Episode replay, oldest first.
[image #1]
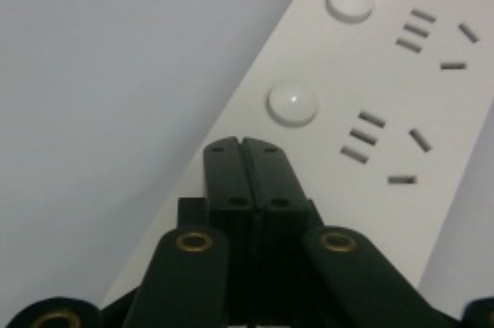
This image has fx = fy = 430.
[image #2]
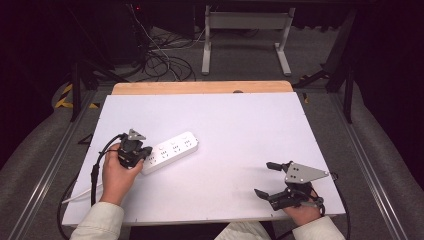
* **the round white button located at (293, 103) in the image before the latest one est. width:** 15 millimeters
